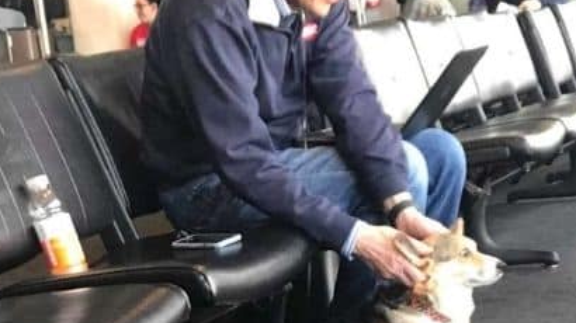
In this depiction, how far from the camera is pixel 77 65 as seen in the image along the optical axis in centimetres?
320

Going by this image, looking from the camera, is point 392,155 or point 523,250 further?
point 523,250

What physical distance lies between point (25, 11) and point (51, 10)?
0.29 m

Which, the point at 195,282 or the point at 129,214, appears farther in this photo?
the point at 129,214

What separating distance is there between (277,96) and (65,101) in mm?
568

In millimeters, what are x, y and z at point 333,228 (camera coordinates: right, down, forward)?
(112, 164, 2729)

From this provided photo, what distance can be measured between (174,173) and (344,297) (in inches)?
24.3

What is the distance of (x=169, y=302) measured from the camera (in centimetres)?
219

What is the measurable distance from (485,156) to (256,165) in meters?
1.62

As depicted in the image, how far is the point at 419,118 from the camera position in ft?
11.9

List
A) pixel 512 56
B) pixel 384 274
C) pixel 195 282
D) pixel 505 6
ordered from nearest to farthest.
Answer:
pixel 195 282 < pixel 384 274 < pixel 512 56 < pixel 505 6

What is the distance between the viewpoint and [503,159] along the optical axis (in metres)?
4.14

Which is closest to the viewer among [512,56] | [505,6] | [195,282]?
[195,282]

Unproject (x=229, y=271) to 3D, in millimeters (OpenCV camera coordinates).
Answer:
(-125, 238, 2410)

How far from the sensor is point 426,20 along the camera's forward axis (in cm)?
515

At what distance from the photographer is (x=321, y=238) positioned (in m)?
2.75

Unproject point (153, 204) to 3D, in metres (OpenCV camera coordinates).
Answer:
(-0.38, 0.12, 3.18)

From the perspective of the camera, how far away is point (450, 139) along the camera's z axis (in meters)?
3.56

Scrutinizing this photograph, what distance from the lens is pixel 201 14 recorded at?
9.22 feet

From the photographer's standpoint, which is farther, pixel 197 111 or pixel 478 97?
pixel 478 97

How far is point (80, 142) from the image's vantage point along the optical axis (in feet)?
9.73

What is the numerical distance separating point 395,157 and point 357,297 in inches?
16.2

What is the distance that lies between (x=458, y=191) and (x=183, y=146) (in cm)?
101
